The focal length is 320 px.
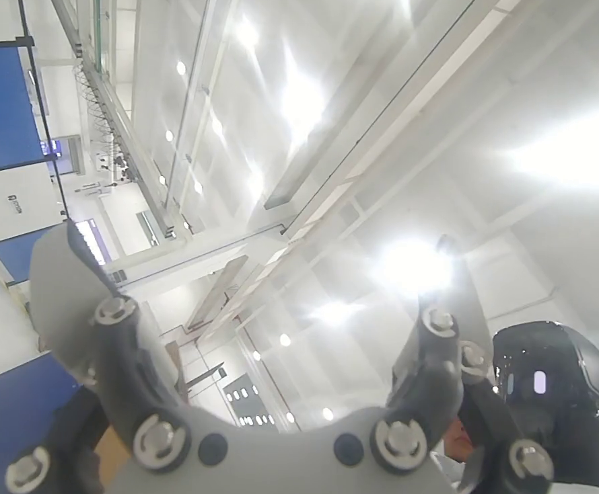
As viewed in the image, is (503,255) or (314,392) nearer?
(503,255)

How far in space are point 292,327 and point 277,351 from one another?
3.378 ft

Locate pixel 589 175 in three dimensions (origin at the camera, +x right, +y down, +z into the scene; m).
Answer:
(3.602, -0.874, 3.887)

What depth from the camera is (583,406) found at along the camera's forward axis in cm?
49.9

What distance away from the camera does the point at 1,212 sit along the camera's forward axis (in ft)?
12.049

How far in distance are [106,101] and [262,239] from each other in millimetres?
4982

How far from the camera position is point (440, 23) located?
403.9cm

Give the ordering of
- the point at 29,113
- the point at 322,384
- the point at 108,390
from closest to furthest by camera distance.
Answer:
the point at 108,390
the point at 29,113
the point at 322,384

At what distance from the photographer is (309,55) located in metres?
4.876

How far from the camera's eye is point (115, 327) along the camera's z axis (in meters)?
0.077

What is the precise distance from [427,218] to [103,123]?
7747 millimetres

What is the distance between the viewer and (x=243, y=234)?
738.8 cm

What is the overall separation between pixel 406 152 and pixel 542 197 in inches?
83.69

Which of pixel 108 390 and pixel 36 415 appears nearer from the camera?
pixel 108 390

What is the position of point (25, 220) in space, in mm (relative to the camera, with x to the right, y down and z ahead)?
(-3644, -346, 4004)

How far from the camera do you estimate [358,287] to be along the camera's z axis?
6.785 metres

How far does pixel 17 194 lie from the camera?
363.8cm

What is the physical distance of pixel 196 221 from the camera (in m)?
8.222

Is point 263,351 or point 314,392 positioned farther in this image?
point 263,351

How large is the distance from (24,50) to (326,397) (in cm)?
822.5

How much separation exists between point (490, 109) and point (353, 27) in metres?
2.271

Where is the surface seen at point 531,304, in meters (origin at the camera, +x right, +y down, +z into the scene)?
(3.500, 0.866, 4.923)

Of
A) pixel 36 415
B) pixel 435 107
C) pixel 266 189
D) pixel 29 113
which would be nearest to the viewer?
pixel 36 415
